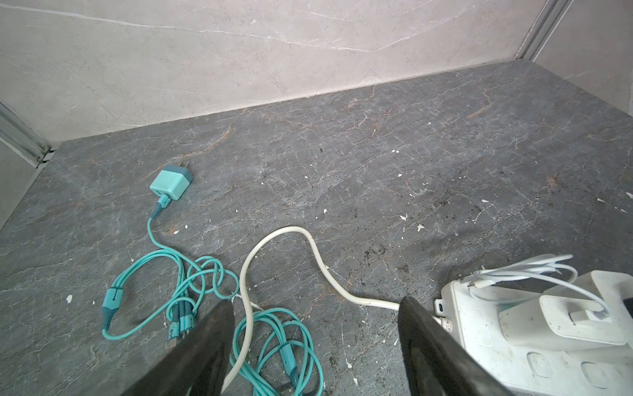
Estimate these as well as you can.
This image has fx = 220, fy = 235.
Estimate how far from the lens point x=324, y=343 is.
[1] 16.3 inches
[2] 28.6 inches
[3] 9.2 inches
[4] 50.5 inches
[3]
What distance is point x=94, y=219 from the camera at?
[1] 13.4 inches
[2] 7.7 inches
[1]
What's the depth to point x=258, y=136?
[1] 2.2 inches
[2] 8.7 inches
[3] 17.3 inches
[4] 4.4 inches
[3]
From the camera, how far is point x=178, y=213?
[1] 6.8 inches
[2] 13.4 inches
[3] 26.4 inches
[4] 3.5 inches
[2]
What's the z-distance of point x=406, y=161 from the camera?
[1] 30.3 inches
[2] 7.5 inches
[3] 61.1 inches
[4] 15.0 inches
[4]
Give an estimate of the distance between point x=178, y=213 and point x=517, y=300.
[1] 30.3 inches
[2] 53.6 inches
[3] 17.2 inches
[3]
